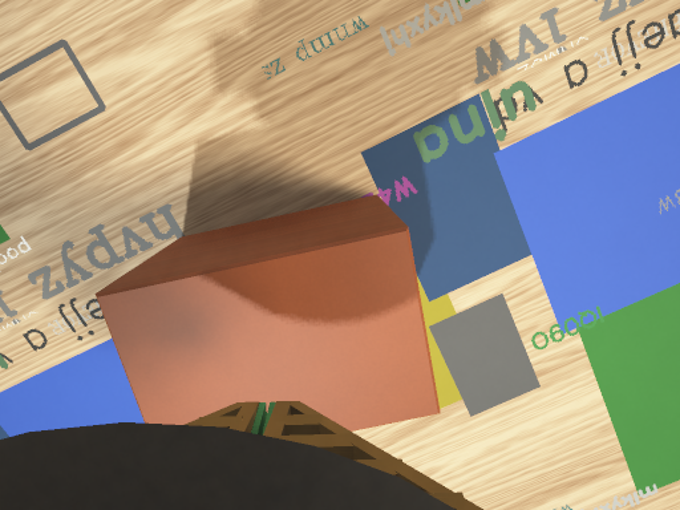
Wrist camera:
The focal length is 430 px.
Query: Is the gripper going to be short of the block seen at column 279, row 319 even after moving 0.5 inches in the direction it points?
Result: yes
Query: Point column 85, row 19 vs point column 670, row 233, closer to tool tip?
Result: point column 85, row 19
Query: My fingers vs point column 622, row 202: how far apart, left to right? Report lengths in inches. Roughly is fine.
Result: right 5 inches
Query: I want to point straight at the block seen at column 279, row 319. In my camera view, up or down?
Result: up
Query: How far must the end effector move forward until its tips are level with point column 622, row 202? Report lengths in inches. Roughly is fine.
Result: 4 inches
